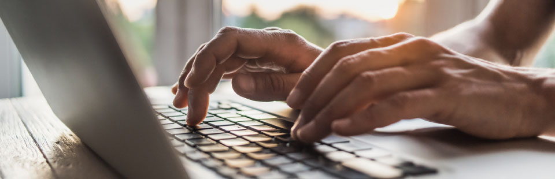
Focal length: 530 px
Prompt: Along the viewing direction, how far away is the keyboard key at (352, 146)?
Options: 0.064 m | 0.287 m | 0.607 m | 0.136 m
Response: 0.287 m

